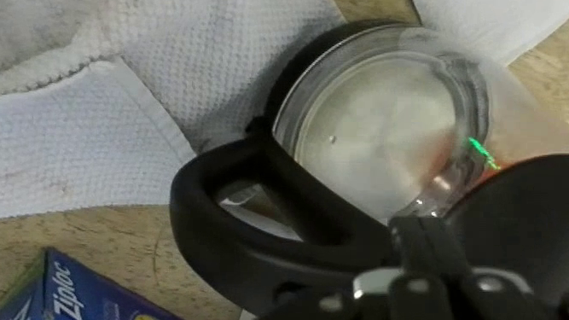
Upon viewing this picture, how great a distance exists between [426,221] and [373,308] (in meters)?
0.049

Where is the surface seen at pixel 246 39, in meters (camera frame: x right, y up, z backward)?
(-0.020, 0.065, -0.343)

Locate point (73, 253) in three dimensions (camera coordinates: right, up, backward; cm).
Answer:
(-13.3, -6.0, -39.9)

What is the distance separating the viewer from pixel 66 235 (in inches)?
15.45

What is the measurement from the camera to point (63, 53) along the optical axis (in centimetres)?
29.5

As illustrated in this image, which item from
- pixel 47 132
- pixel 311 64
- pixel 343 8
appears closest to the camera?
pixel 47 132

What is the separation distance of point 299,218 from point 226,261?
58 millimetres

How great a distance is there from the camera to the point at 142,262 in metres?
0.416

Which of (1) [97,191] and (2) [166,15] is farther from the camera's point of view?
(1) [97,191]

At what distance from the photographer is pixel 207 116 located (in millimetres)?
365

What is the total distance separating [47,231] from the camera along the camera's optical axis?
388 mm

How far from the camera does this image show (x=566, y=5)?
424mm

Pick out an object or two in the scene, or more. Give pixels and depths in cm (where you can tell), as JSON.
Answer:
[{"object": "handle", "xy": [208, 227], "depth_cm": 27.7}, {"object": "lid", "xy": [549, 218]}]

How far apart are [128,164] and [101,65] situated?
7.0 cm

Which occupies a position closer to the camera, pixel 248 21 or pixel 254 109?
pixel 248 21

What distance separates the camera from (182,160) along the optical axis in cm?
36.6

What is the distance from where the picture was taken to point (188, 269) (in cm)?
42.9

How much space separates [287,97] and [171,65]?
66 millimetres
